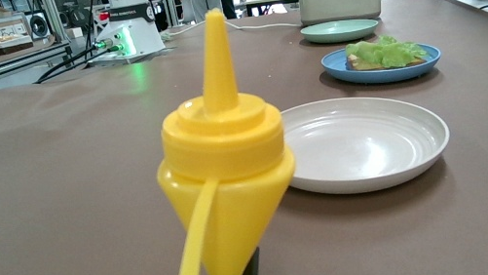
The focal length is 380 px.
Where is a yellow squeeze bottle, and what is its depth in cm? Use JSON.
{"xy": [226, 171], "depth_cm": 10.2}
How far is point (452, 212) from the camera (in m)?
0.290
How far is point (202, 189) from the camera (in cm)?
10.2
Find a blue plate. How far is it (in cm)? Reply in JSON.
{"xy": [352, 75], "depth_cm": 59.0}
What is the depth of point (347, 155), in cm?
38.2
